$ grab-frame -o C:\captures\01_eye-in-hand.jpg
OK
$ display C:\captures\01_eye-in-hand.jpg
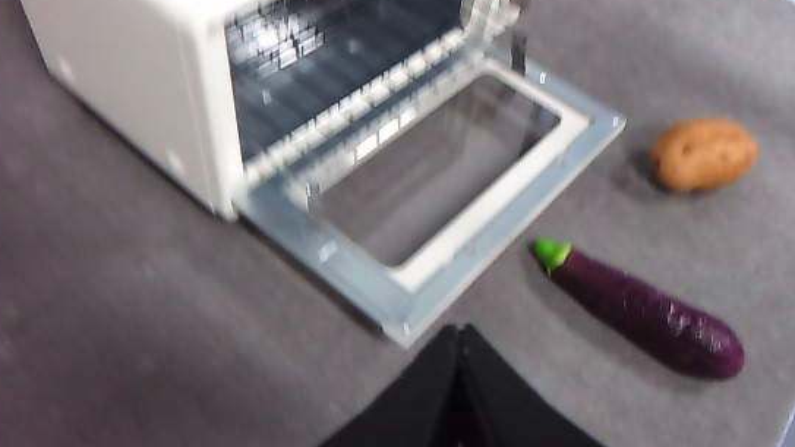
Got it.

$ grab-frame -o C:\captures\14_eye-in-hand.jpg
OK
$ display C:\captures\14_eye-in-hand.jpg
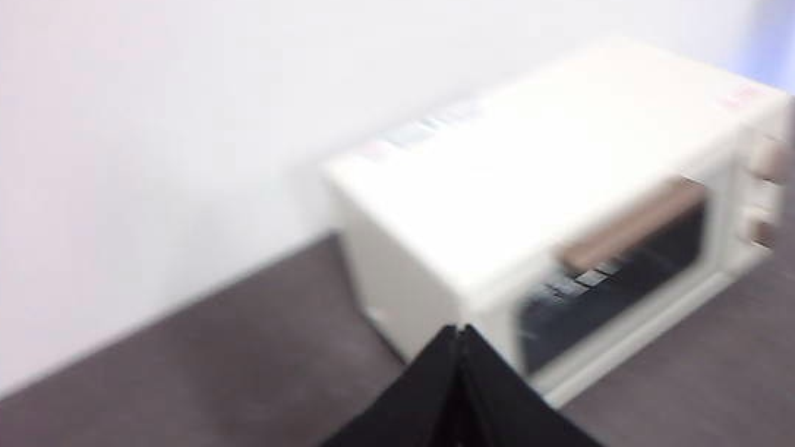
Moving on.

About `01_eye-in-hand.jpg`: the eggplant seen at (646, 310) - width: 42 mm
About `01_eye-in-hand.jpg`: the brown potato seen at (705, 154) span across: 62 mm
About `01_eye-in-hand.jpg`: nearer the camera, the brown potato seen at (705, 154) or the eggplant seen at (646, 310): The eggplant
